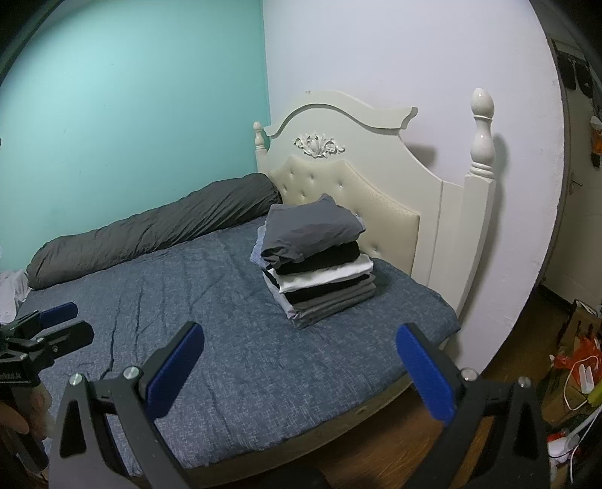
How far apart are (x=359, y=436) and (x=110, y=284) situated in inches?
49.72

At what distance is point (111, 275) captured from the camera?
896mm

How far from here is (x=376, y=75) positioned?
585 mm

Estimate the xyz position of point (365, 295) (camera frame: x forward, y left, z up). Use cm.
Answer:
(61.4, -17.8, -10.0)

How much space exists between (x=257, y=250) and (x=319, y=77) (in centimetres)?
91.0

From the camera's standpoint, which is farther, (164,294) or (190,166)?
(190,166)

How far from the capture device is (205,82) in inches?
43.03

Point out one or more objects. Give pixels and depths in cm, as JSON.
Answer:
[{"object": "headboard", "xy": [376, 158], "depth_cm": 64.7}]

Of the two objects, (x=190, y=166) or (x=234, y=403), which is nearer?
(x=234, y=403)

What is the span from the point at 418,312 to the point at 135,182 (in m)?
1.63

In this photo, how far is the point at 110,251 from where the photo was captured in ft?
3.12

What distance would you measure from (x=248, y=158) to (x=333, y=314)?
1301 millimetres

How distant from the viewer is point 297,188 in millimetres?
1127

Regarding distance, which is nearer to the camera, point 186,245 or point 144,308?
point 144,308

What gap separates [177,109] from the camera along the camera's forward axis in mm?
1094

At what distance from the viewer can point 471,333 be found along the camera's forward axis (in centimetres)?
58.6

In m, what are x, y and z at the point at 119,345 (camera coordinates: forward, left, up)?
(0.532, 0.580, -0.277)

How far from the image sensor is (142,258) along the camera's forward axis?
3.368ft
